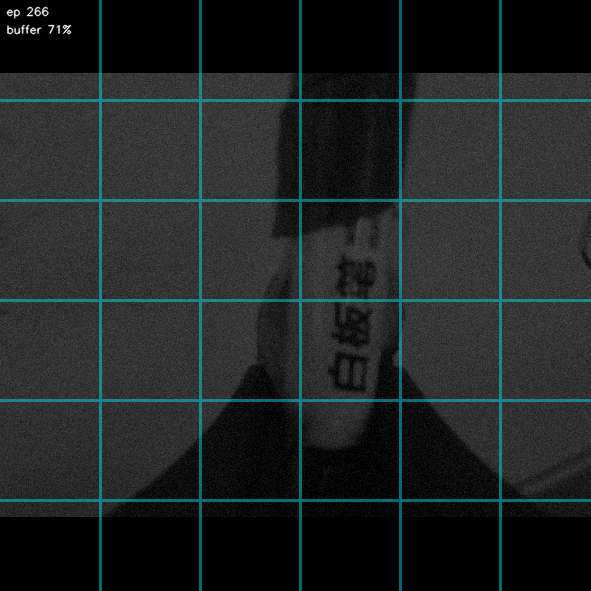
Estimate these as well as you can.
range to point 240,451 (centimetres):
9
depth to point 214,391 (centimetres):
28
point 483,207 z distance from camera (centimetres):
28
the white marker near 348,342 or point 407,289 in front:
white marker near 348,342
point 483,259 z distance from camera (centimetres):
29
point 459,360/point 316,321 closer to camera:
point 316,321
